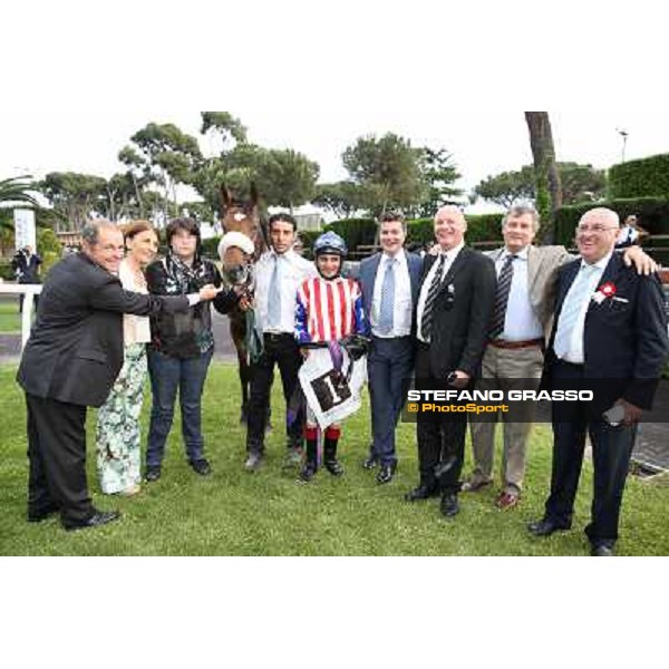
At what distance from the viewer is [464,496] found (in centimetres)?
353

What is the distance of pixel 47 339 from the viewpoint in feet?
9.24

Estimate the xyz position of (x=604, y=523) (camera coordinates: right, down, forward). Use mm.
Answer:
(1395, 975, 2816)

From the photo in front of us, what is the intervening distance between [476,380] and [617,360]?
2.63 ft

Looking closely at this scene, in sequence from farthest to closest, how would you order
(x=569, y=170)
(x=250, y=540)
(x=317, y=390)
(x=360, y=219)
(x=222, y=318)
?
(x=569, y=170)
(x=222, y=318)
(x=360, y=219)
(x=317, y=390)
(x=250, y=540)

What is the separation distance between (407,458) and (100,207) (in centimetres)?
1308

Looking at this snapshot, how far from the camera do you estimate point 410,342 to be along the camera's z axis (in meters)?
3.50

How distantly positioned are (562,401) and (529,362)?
348 mm

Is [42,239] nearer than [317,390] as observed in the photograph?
No

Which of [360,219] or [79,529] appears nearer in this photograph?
[79,529]

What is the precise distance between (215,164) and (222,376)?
10.7 feet

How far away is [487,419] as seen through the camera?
352 centimetres

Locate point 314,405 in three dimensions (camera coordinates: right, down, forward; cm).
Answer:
(-13, 47, 360)

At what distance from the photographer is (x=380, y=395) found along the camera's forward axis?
3652 mm

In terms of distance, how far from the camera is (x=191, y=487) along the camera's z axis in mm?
3602

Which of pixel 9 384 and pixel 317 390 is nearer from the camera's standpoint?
pixel 317 390

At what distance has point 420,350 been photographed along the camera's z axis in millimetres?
3291

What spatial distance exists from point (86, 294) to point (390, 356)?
1.82 m

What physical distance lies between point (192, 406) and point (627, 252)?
109 inches

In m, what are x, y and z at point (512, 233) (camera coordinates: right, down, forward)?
(1.03, -0.59, 3.17)

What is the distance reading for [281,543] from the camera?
2.91m

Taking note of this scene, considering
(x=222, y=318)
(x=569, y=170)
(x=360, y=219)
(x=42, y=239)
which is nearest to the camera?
(x=360, y=219)

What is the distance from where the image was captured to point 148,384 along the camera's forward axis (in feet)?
21.3
